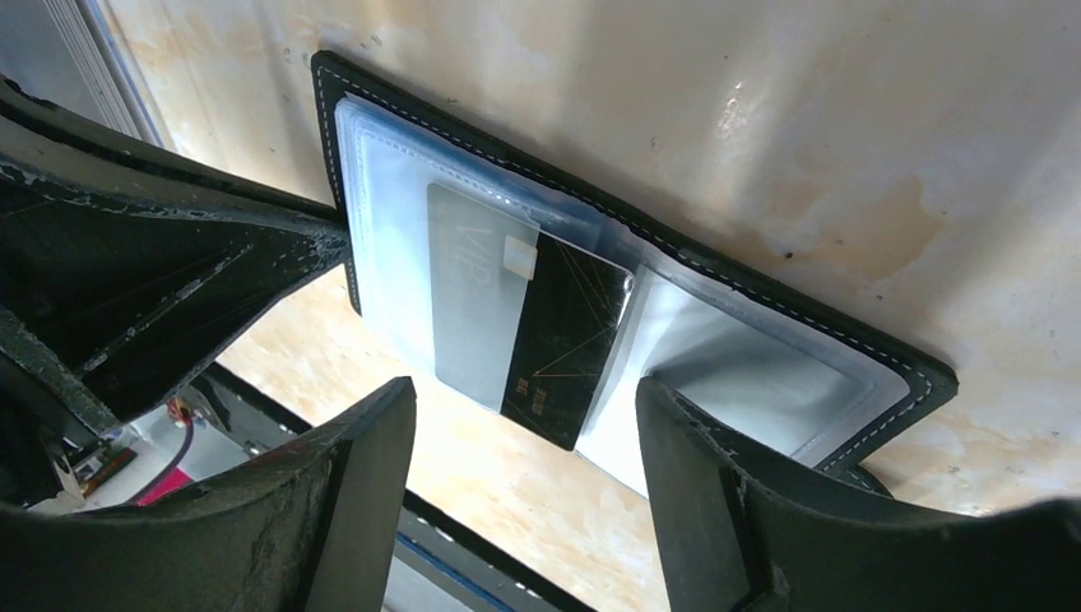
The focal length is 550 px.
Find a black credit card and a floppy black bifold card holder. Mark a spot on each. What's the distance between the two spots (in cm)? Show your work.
Black credit card: at (530, 296), depth ≈ 13.9 cm
Floppy black bifold card holder: at (343, 79), depth ≈ 13.1 cm
Difference in the image plane ≈ 6.8 cm
Depth difference = 13.9 − 13.1 = 0.8 cm
Total distance = √(difference in the image plane² + depth difference²) = √(6.8² + 0.8²) = 6.8 cm
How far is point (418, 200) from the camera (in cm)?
13.8
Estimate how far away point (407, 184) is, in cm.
13.6
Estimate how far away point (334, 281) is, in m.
0.212
